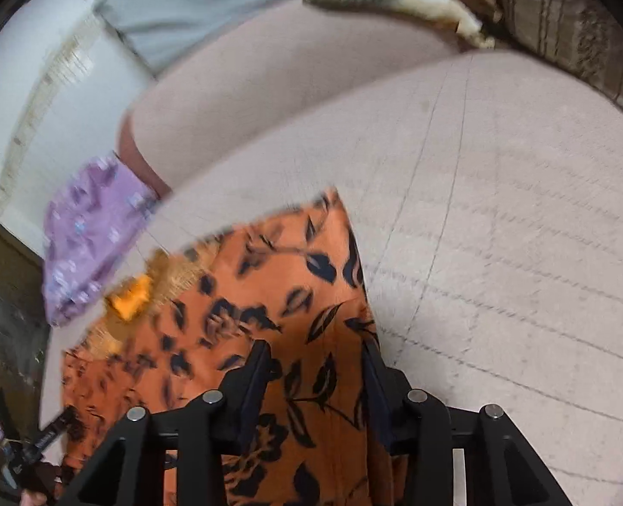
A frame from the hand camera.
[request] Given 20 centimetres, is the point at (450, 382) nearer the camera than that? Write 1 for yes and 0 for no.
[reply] 1
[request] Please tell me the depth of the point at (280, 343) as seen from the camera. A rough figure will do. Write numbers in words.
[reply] fifteen centimetres
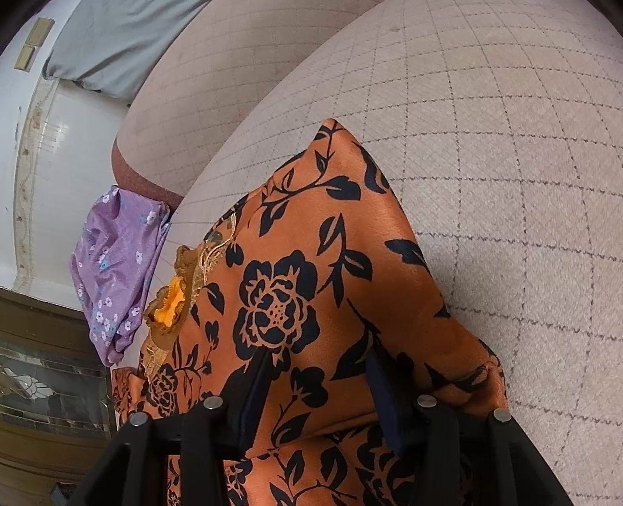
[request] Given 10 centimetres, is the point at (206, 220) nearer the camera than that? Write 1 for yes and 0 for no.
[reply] 0
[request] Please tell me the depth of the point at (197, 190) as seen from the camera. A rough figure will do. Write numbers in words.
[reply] forty centimetres
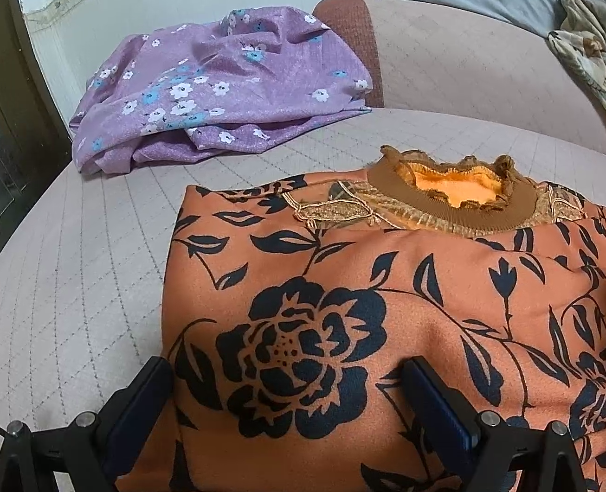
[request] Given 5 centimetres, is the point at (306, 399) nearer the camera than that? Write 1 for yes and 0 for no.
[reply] 0
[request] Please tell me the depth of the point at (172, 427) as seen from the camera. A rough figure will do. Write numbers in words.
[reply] nine centimetres
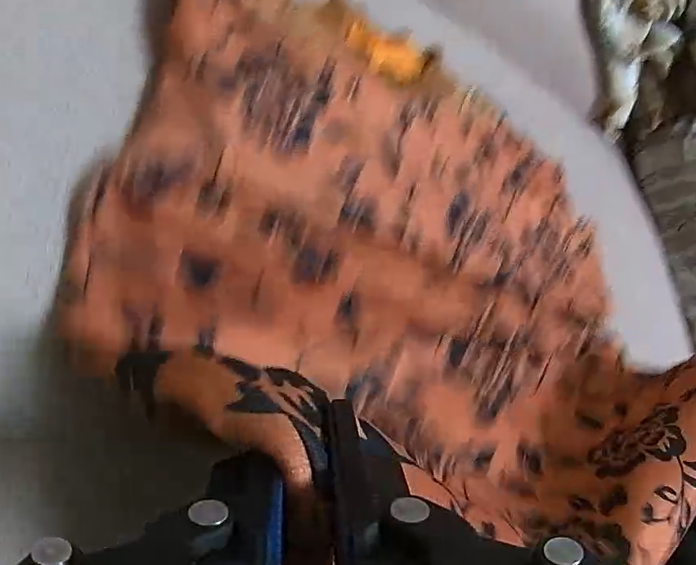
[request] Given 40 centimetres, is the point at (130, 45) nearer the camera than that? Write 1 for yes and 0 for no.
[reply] 1
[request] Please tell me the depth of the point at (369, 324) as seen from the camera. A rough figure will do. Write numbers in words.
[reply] twenty-six centimetres
